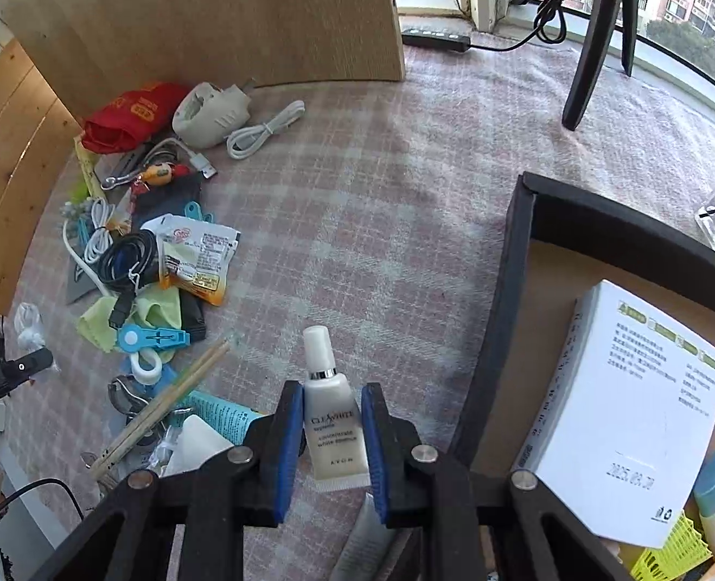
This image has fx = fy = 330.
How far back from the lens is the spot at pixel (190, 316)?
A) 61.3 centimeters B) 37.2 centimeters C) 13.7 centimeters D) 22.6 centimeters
D

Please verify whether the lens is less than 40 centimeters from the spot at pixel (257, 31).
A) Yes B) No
A

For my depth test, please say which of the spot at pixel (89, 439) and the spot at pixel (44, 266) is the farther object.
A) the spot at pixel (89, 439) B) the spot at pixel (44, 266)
B

